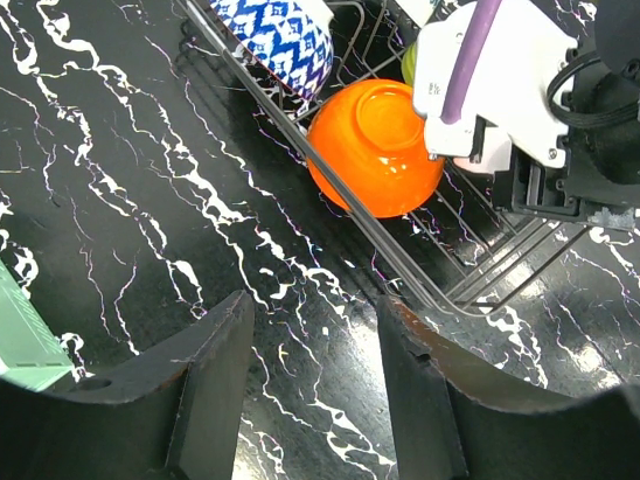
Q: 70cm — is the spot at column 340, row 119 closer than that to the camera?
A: yes
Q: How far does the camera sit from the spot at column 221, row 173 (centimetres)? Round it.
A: I'd estimate 39cm.
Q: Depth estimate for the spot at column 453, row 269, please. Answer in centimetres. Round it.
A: It's roughly 39cm from the lens.
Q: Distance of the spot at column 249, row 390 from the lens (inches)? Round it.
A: I'd estimate 14in.
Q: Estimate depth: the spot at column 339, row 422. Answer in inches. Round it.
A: Roughly 14in.
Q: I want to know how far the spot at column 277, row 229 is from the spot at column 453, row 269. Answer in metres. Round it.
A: About 0.16m.
